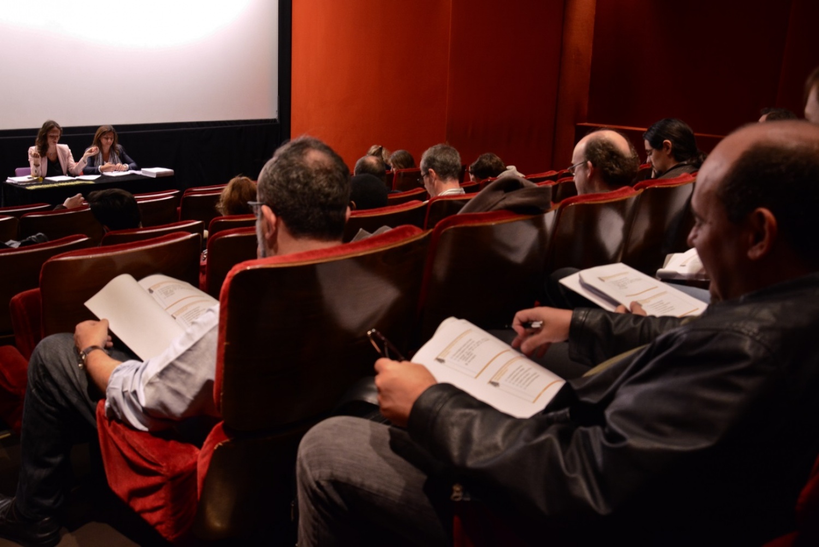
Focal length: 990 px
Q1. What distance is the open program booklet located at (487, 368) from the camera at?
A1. approx. 1.91 m

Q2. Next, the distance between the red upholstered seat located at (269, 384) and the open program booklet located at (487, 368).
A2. approx. 0.42 m

